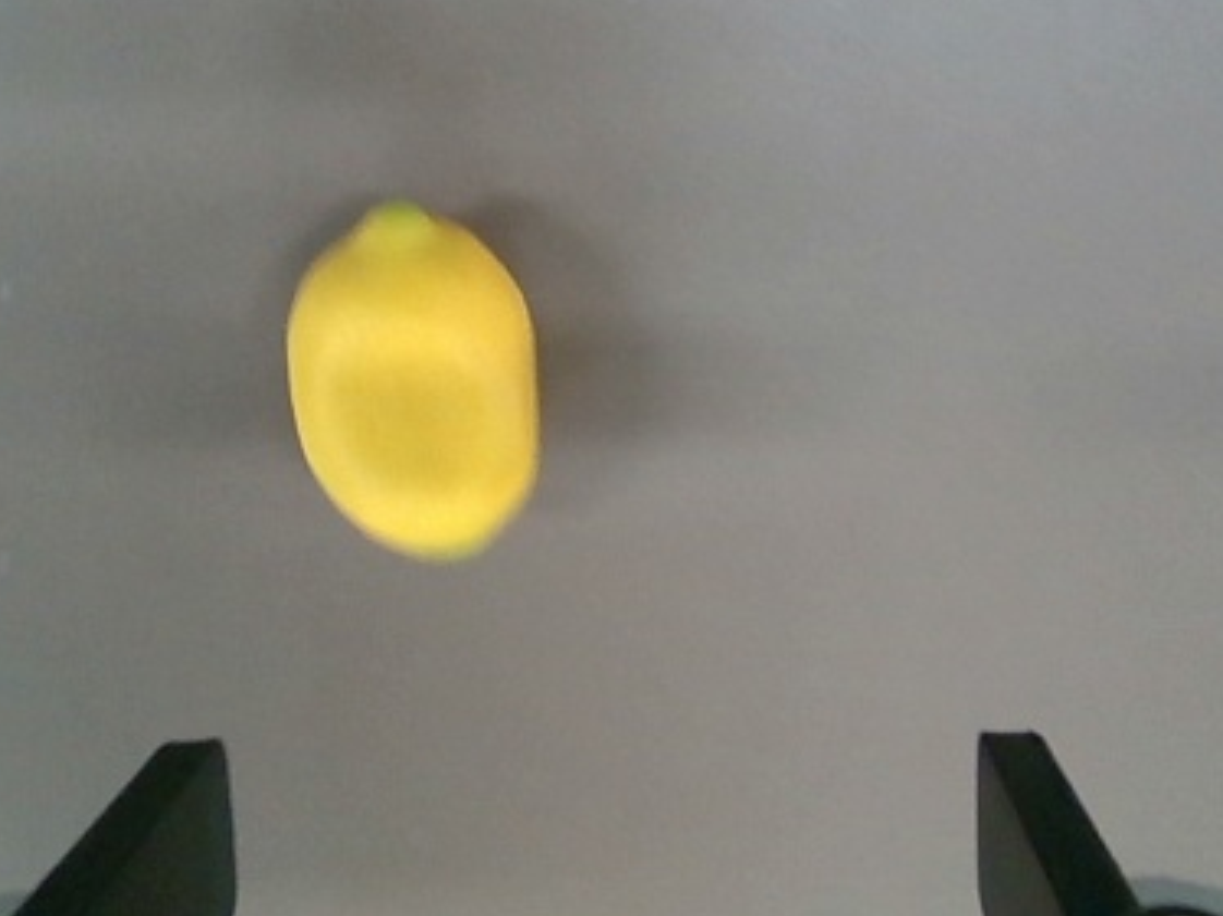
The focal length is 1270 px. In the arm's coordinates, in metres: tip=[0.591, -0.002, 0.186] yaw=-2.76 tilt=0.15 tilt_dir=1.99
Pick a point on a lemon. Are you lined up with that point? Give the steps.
Lemon: pixel (407, 322)
Spot straight below the gripper: (636, 331)
Offset right in the picture ~ -0.053 m
Offset up in the picture ~ 0.017 m
Picture right, in the arm's axes = (cos(yaw), sin(yaw)) = (cos(-2.76), sin(-2.76)) = (-0.928, -0.372)
Picture up, in the arm's axes = (-sin(yaw), cos(yaw)) = (0.372, -0.928)
Move = offset right * picture right + offset up * picture up = -0.053 * (-0.928, -0.372) + 0.017 * (0.372, -0.928) = (0.056, 0.004) m
Goal = tip + move = (0.591, -0.002) + (0.056, 0.004) = (0.647, 0.002) m
Distance to move = sqrt(0.056**2 + 0.004**2) = 0.056 m
Lined up (within 0.02 m)? 0.056 >= 0.02, so no
